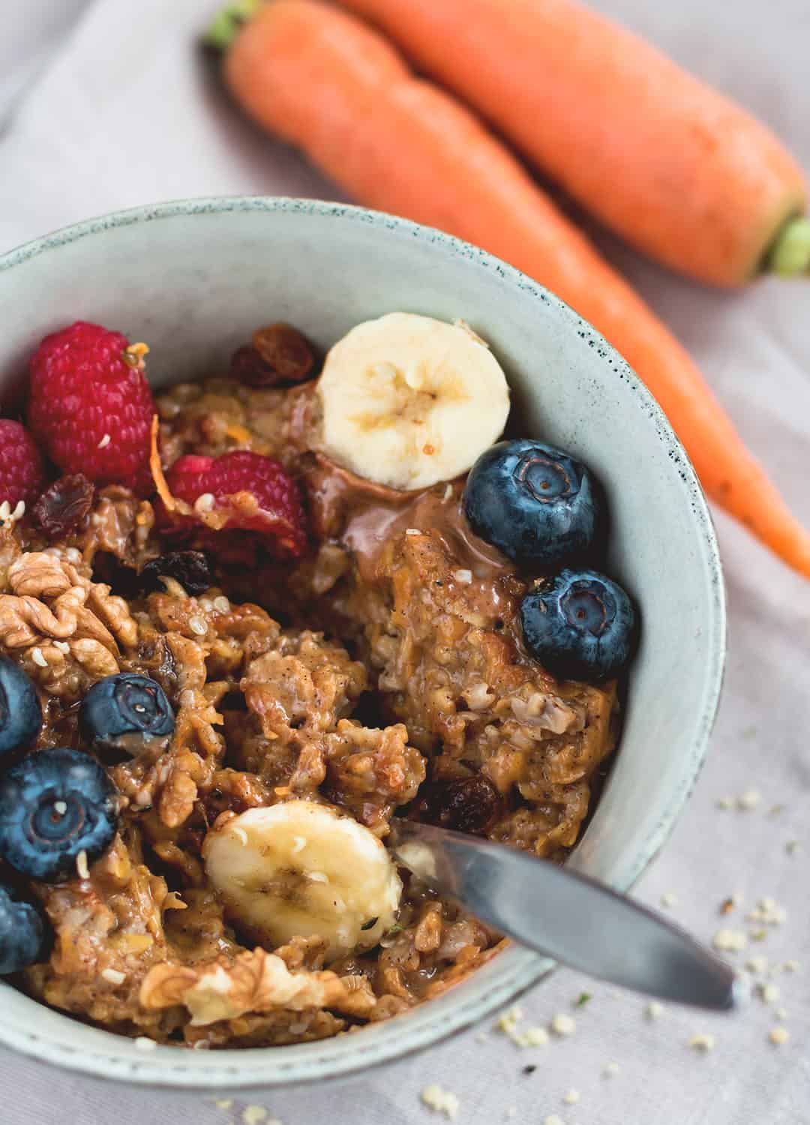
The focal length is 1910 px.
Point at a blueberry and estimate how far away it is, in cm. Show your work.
Position in the image: (533, 503)
Edge pixels: (472, 466), (595, 540)
Size in pixels = sqrt((595 - 472)**2 + (540 - 466)**2) = 144 px
Actual size ~ 2.2 cm
Distance from the camera = focal length * actual size / size in pixels = 1910 * 2.2 / 144 = 29.2 cm
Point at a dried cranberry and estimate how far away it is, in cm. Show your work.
Position in the image: (460, 805)
Edge pixels: (415, 807), (501, 802)
Size in pixels = sqrt((501 - 415)**2 + (807 - 802)**2) = 86 px
Actual size ~ 1.3 cm
Distance from the camera = focal length * actual size / size in pixels = 1910 * 1.3 / 86 = 28.9 cm
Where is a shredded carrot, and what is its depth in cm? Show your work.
Position in the image: (159, 468)
Edge pixels: (152, 415), (168, 511)
Size in pixels = sqrt((168 - 152)**2 + (511 - 415)**2) = 97 px
Actual size ~ 1.5 cm
Distance from the camera = focal length * actual size / size in pixels = 1910 * 1.5 / 97 = 29.5 cm
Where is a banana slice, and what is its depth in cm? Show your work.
Position in the image: (304, 875)
Edge pixels: (202, 846), (398, 904)
Size in pixels = sqrt((398 - 202)**2 + (904 - 846)**2) = 204 px
Actual size ~ 3.0 cm
Distance from the camera = focal length * actual size / size in pixels = 1910 * 3.0 / 204 = 28.1 cm
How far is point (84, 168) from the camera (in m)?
0.383
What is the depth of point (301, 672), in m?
0.288
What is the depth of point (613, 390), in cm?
28.9
